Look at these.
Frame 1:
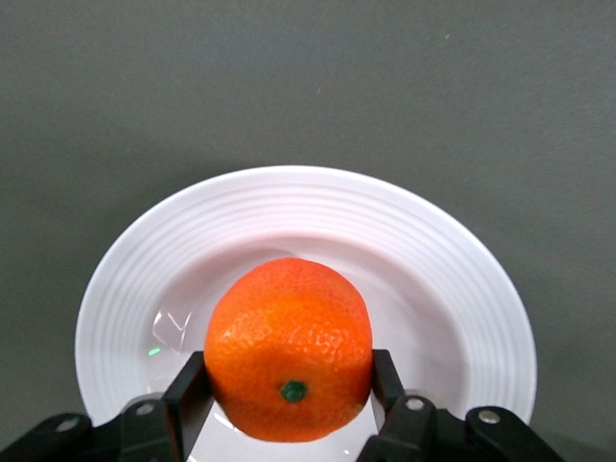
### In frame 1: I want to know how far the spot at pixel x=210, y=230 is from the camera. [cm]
17.4 centimeters.

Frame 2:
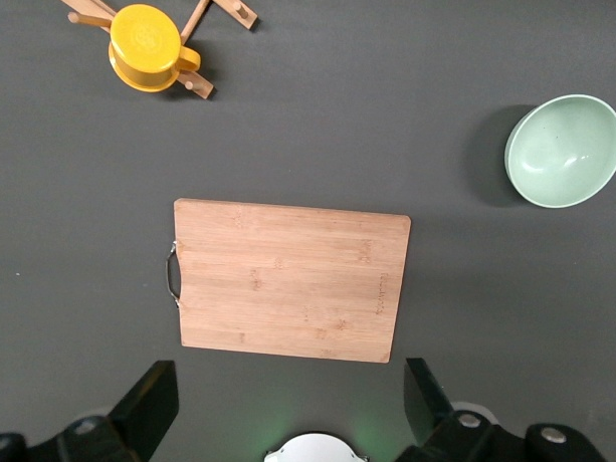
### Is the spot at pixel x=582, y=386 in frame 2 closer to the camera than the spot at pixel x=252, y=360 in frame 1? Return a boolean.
False

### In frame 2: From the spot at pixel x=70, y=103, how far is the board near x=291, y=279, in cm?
38.4 centimeters.

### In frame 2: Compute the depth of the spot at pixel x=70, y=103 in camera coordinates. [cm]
52.7 centimeters.

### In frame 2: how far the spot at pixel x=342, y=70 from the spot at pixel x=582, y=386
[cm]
61.8 centimeters.

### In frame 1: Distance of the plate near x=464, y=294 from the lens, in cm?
17.4 centimeters.

